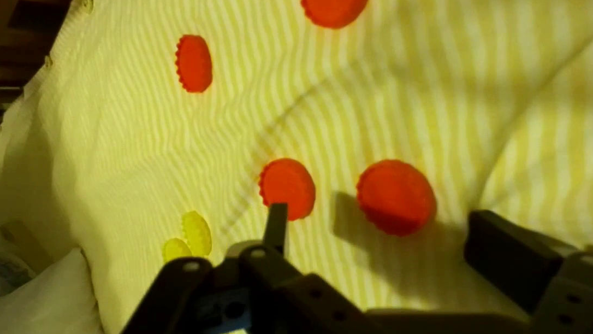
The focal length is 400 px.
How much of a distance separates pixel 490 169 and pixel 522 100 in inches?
0.94

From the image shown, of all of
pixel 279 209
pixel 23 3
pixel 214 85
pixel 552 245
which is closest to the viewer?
pixel 552 245

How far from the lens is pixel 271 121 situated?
7.81 inches

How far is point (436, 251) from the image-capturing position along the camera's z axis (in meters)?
0.15

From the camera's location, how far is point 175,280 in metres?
0.10

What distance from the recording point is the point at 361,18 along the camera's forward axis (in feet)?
0.50

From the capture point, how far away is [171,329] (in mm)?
88

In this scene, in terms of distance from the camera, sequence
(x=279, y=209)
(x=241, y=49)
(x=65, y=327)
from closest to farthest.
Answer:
(x=279, y=209) → (x=241, y=49) → (x=65, y=327)

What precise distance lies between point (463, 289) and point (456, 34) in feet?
0.29

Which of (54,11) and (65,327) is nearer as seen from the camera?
(54,11)

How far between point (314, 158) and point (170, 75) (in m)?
0.13

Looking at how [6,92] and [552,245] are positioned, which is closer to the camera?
[552,245]

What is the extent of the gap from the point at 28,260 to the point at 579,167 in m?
0.62

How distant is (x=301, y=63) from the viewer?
7.00 inches

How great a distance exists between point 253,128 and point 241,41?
4.4 cm

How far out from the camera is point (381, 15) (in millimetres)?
146

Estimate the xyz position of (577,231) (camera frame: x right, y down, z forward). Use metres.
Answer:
(0.083, 0.019, 0.116)

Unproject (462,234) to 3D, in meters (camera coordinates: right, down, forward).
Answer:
(0.059, 0.024, 0.141)

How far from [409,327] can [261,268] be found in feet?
0.14

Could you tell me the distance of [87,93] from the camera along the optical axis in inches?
13.58

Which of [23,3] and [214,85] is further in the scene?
[23,3]

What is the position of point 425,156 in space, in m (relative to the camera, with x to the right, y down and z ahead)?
(0.047, -0.004, 0.145)

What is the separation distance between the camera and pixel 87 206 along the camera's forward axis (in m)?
0.40
